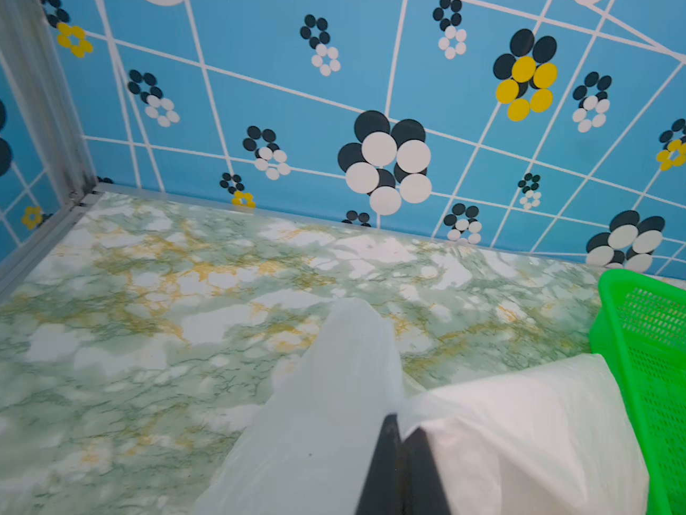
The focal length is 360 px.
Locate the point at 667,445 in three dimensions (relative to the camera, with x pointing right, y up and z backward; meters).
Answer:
(0.404, -0.221, -0.400)

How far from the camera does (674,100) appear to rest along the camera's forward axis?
1.453 feet

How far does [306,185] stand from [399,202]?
0.520 feet

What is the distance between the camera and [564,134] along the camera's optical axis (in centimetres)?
49.6

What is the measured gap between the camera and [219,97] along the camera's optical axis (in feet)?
1.708

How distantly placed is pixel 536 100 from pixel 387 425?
0.532 metres

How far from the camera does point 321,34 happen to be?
451 mm

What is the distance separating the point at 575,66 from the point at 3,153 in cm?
74.9

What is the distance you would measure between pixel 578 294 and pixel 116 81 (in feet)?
2.513

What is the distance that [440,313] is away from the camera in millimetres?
505

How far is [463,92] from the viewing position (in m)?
0.476

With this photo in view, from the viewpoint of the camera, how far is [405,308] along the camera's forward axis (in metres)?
0.504

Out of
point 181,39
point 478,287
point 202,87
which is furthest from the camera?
point 478,287

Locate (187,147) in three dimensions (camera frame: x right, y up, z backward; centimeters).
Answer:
(-23.0, 15.9, -57.7)

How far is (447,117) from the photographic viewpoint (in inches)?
19.79

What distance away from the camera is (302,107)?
517 mm

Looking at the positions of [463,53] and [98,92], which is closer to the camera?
[463,53]

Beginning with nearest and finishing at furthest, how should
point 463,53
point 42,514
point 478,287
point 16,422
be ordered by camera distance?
1. point 42,514
2. point 16,422
3. point 463,53
4. point 478,287

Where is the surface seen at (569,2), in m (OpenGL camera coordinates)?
(0.285, 0.300, -0.388)

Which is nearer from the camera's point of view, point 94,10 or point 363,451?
point 363,451

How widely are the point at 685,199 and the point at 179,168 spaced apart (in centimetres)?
86.8

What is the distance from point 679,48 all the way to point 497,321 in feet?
1.416

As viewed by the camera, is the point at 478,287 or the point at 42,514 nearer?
the point at 42,514
